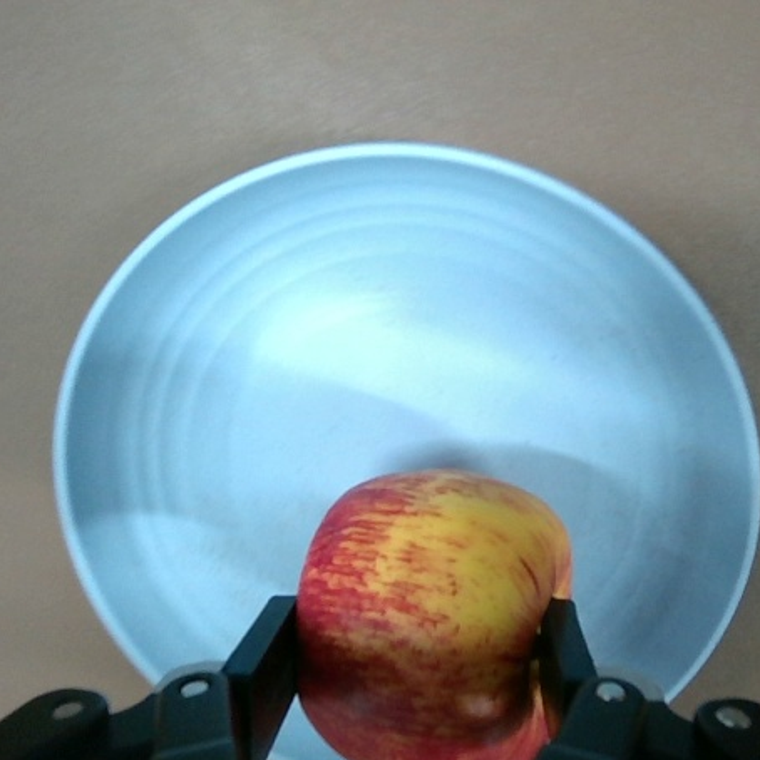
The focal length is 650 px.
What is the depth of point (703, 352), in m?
0.170
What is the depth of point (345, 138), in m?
0.181
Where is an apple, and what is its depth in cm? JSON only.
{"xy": [431, 628], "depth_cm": 12.4}
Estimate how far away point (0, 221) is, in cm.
19.3
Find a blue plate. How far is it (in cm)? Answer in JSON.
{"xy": [255, 370], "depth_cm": 19.3}
